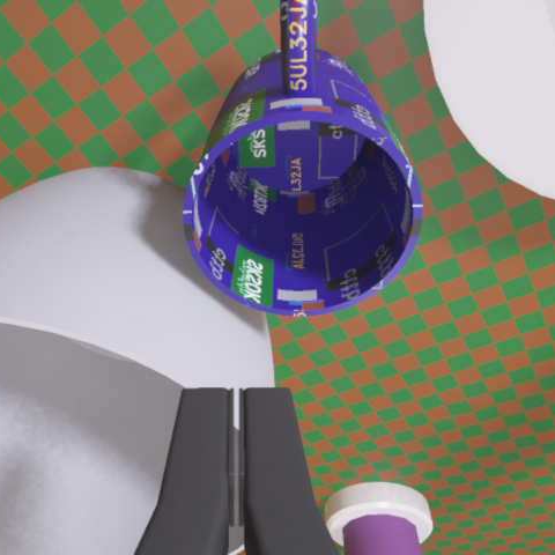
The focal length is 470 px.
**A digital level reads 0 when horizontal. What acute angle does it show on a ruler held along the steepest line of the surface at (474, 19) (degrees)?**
27

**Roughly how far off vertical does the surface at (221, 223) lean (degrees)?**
1

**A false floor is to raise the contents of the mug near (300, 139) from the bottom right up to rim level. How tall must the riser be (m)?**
0.085

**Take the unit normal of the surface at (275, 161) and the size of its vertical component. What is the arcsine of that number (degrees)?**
90

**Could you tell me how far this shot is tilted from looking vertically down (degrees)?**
38

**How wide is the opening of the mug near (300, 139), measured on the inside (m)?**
0.068

